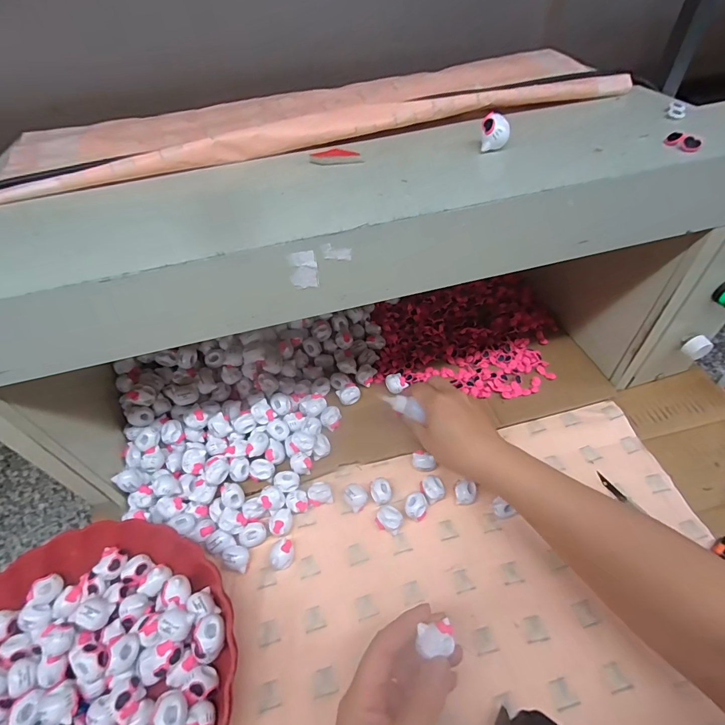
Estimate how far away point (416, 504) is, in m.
0.389
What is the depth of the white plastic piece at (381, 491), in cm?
40.8
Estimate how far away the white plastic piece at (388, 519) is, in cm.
39.0
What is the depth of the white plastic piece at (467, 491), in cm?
40.0
